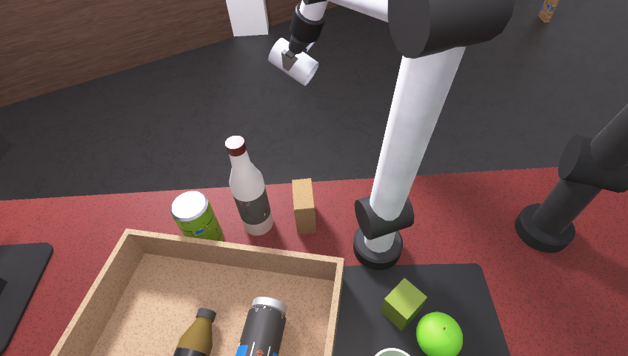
Operator: Can you estimate how far the block at (403,304) is from the bottle at (198,336)?
Robot: 320mm.
Operator: If I drew a straight line from the mug at (298,67) to the surface at (147,119), how long would it be?
Robot: 1871mm.
Operator: Is the bottle at (198,336) farther from the camera than the mug at (298,67)?
Robot: No.
Operator: Let me know the depth of the surface at (210,208).
Robot: 633mm.
Operator: Please compare the surface at (229,317) and the surface at (14,189) and say which is nearer to the camera.
Robot: The surface at (229,317).
Operator: What distance separates the block at (403,304) from the camera?
Robot: 552mm.
